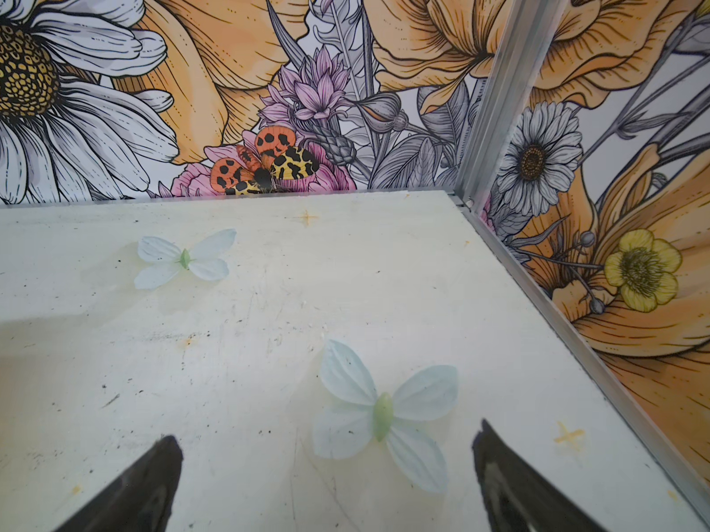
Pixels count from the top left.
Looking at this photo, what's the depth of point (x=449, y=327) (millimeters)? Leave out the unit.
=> 266
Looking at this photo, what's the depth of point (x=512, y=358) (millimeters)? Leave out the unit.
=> 249
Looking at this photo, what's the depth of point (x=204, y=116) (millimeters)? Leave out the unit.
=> 353
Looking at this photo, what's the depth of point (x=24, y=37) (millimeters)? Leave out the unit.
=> 273
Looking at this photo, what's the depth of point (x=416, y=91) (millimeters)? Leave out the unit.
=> 391
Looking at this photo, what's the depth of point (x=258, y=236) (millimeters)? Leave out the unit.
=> 332
